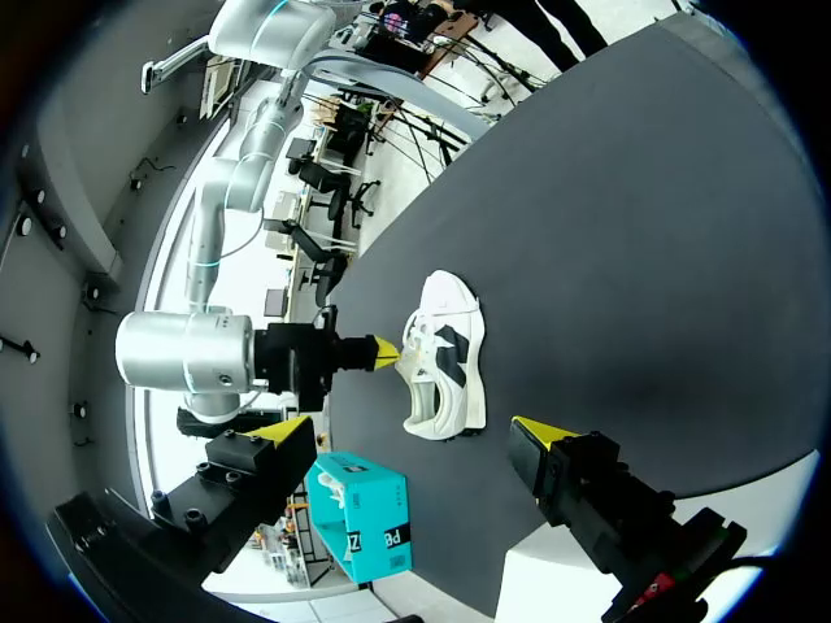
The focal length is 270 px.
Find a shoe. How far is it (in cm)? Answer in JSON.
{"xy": [443, 336], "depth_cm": 42.6}
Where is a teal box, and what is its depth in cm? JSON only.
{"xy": [365, 532], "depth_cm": 46.3}
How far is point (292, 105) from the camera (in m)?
0.575
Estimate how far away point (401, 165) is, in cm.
259.4
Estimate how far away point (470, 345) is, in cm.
43.0
